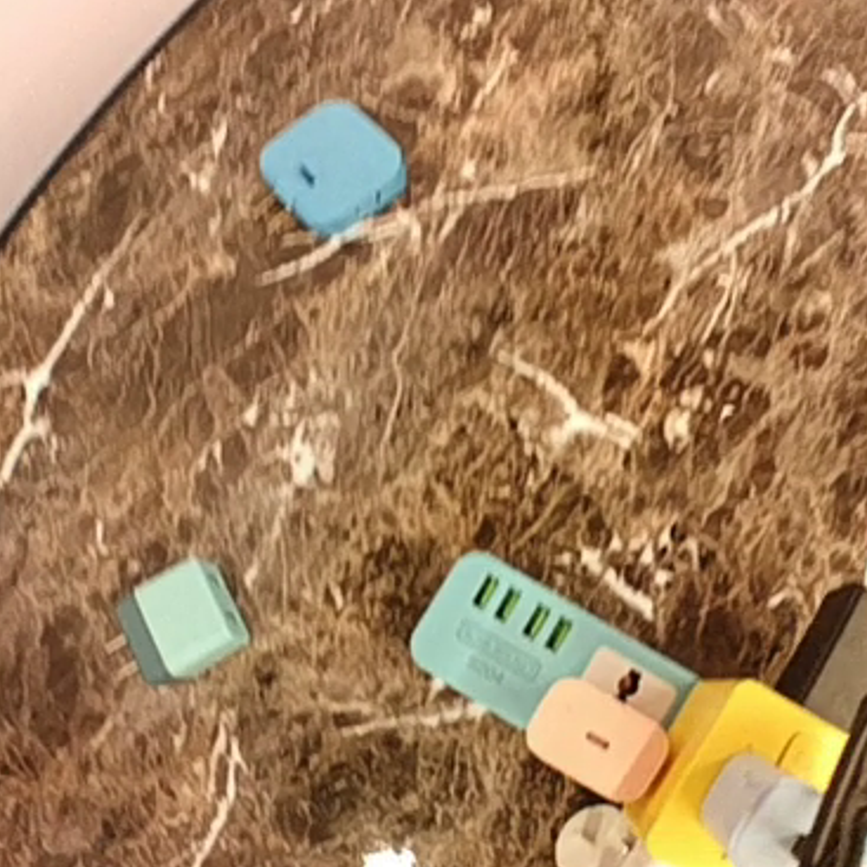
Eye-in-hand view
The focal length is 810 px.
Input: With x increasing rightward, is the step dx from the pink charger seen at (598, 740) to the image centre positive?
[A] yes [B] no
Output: [B] no
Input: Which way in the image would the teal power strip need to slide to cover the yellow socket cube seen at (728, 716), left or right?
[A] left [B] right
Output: [B] right
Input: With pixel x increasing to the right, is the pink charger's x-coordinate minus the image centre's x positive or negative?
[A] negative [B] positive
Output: [B] positive
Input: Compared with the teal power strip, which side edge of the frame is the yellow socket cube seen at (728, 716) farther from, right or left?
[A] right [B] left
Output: [B] left
